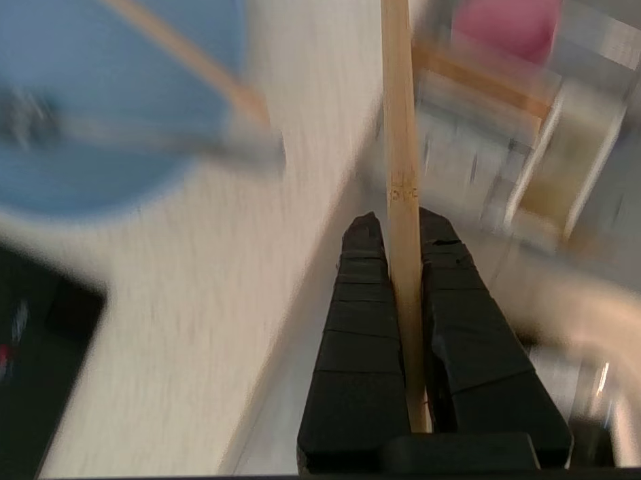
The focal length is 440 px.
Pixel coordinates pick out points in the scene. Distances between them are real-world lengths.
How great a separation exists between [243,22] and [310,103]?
0.054m

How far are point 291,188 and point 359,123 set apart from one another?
2.13 inches

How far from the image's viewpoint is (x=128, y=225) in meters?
0.278

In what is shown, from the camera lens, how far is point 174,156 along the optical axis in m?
0.254

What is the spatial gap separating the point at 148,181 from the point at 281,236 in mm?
79

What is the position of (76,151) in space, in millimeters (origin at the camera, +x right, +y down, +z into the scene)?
(-145, -53, 278)

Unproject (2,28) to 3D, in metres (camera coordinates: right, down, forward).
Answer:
(-0.191, -0.127, 0.284)

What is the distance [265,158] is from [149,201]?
0.068 m

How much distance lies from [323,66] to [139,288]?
172 millimetres

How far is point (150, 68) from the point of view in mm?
272

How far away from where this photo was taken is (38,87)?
11.19 inches

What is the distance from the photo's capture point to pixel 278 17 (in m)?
0.259

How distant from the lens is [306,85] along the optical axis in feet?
0.844

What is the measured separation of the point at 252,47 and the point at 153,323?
0.175 meters

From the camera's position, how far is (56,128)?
0.282 metres

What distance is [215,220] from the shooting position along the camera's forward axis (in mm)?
269

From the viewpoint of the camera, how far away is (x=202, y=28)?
25.6cm

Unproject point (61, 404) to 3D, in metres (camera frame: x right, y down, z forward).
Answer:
(-0.159, 0.102, 0.284)
